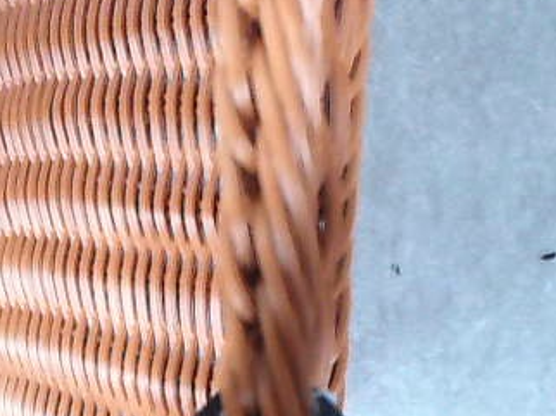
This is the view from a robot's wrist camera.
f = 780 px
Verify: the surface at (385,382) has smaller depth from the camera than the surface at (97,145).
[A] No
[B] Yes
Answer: A
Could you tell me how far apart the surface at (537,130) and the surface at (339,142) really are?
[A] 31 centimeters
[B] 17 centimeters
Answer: B
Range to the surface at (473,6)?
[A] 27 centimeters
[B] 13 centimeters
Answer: A
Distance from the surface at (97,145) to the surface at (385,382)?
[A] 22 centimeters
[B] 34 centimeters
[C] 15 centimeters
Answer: C
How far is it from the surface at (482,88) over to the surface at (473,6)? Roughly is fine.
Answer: 3 centimeters
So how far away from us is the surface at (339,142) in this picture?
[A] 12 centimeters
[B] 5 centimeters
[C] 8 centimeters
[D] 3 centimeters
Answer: A
